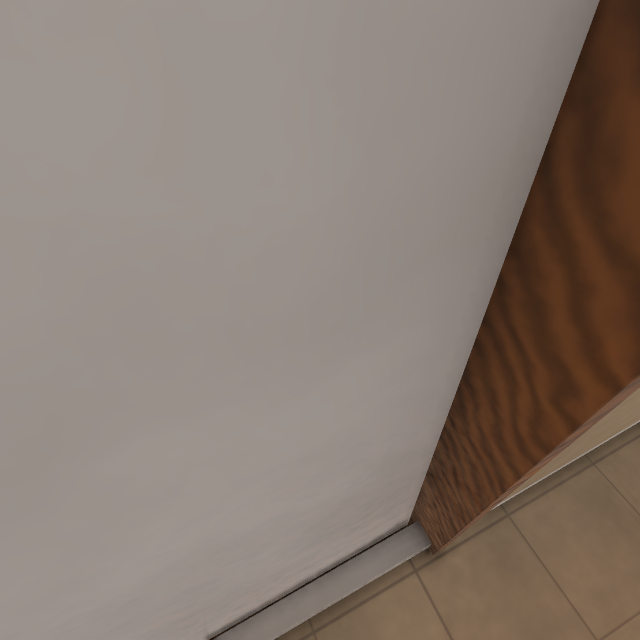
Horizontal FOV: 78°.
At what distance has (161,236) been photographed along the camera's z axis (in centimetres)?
13.1

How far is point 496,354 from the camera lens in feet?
1.114

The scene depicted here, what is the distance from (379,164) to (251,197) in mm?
51

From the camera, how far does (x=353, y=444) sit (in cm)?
37.6

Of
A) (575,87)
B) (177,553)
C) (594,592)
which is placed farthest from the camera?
(594,592)

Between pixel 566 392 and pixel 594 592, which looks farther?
pixel 594 592

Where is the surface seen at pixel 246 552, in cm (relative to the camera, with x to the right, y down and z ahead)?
(-9.4, 29.7, 50.0)

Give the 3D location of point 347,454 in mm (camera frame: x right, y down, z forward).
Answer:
(27, 134, 390)

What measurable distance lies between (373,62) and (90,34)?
0.251ft

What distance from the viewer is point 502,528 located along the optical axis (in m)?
1.067

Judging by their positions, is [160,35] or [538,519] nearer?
[160,35]

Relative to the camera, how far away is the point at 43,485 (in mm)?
203

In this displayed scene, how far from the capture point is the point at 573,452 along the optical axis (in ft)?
2.712

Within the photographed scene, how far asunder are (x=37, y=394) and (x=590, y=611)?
4.233 ft

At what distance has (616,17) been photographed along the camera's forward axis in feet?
0.509

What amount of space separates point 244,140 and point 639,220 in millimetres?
181

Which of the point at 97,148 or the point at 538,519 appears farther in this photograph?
the point at 538,519

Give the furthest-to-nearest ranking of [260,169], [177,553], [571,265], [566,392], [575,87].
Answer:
1. [177,553]
2. [566,392]
3. [571,265]
4. [575,87]
5. [260,169]

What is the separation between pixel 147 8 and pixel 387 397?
0.289 meters

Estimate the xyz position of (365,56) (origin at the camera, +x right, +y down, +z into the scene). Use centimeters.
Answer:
(1.4, -7.9, 11.7)

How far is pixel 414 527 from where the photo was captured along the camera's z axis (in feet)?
3.332

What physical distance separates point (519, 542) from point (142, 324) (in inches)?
48.28

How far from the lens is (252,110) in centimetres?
11.4
